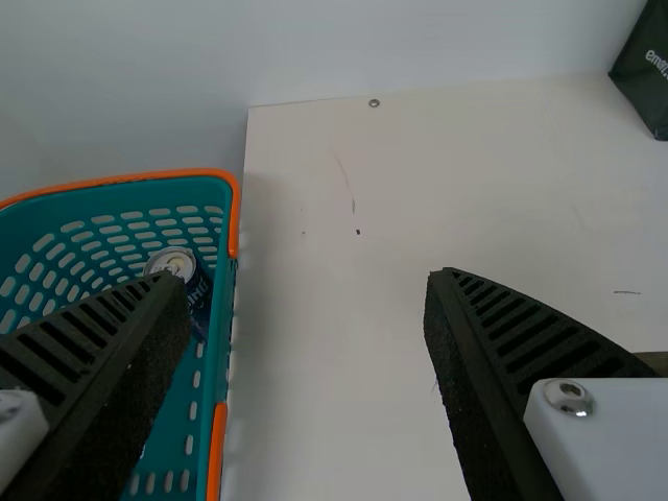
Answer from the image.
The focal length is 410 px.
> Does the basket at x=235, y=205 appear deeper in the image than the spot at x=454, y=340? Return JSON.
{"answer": true}
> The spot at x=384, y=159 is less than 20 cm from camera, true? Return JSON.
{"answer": false}
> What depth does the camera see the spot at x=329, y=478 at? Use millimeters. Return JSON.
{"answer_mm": 310}
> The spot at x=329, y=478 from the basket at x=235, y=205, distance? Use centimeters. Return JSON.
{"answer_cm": 24.6}
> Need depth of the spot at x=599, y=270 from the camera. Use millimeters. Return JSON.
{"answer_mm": 385}
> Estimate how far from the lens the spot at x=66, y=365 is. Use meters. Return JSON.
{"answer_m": 0.079}
